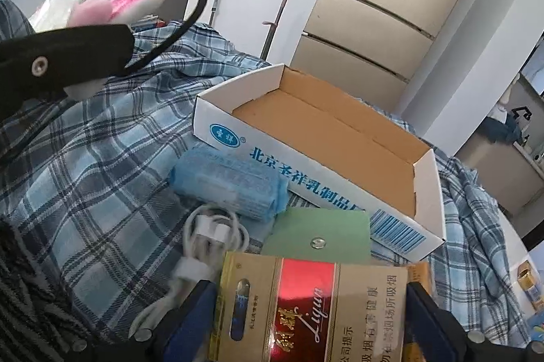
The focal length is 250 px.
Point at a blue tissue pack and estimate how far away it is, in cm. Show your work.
Pixel: (229, 186)
Edge pixels: (222, 207), (238, 158)
Apparent size = sqrt((238 - 222)^2 + (207 - 158)^2) = 52 px
True size ≈ 3.5 cm
Depth = focal length * true size / apparent size = 250 * 3.5 / 52 = 16.8 cm
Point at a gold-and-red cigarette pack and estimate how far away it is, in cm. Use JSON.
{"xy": [308, 321], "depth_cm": 10.3}
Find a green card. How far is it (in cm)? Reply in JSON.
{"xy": [319, 235], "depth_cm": 16.8}
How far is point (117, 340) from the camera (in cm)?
9.1
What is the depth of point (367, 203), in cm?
18.8
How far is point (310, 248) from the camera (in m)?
0.158
